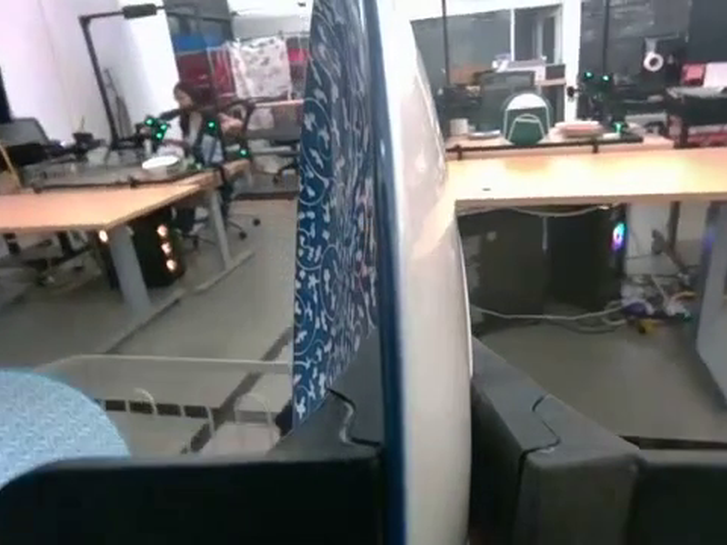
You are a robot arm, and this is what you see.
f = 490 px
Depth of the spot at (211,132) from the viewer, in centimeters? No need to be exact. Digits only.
333
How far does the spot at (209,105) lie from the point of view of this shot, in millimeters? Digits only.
3516
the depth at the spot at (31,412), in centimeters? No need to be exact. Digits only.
31
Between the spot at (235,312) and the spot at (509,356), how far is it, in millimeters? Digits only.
1536
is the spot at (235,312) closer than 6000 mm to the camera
yes
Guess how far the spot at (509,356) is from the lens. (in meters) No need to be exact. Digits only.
2.07
